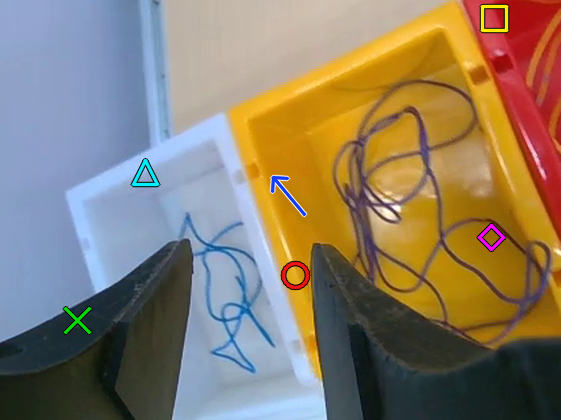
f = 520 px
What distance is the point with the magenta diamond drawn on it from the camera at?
roughly 28.6 centimeters

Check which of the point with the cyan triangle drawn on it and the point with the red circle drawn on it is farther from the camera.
the point with the cyan triangle drawn on it

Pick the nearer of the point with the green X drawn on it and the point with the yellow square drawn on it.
the point with the green X drawn on it

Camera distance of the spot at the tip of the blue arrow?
roughly 26.5 centimeters

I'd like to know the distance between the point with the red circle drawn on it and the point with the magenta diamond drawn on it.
roughly 11.5 centimeters

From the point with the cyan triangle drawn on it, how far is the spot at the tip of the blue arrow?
roughly 7.8 centimeters

